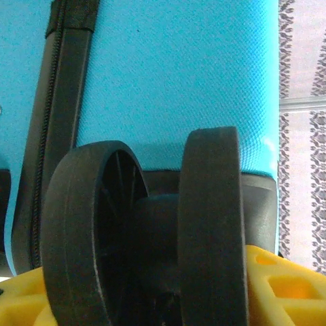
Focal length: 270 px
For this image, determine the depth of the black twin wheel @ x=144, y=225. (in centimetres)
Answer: 8.8 centimetres
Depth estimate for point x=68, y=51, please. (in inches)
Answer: 6.7 inches
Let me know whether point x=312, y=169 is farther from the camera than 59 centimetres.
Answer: yes
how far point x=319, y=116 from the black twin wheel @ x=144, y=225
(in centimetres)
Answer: 93.9 centimetres
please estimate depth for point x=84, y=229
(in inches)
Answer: 2.3 inches
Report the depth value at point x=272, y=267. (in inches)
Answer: 3.0 inches
